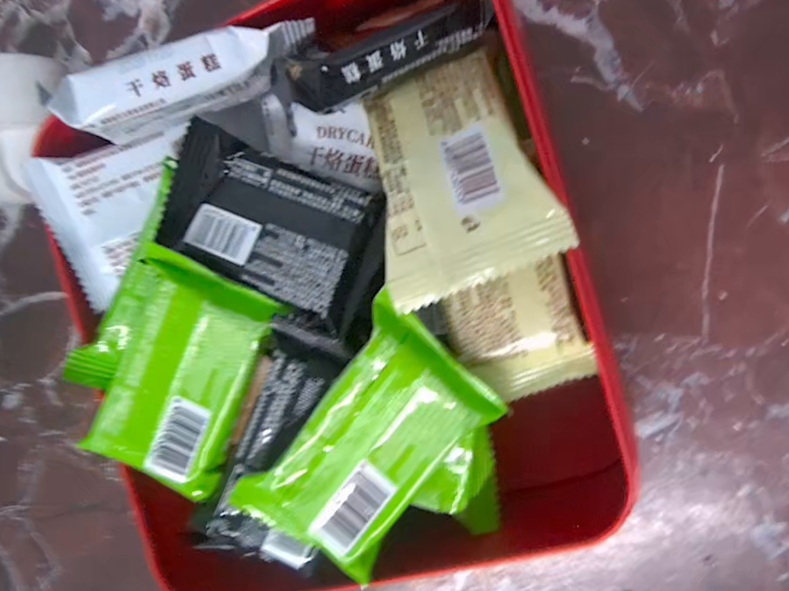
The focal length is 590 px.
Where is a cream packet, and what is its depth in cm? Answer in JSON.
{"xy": [480, 218], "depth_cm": 17.2}
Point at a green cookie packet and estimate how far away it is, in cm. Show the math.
Pixel: (405, 404)
Opposite edges: (302, 539), (445, 349)
Apparent size = sqrt((445 - 302)**2 + (539 - 349)**2) = 238 px
Physical size ~ 7.5 cm
Distance from the camera = focal length * physical size / apparent size = 590 * 7.5 / 238 = 18.6 cm
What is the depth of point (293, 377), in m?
0.203
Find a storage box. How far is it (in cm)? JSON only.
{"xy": [568, 474], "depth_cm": 23.8}
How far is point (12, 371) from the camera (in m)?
0.314
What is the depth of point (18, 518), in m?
0.324
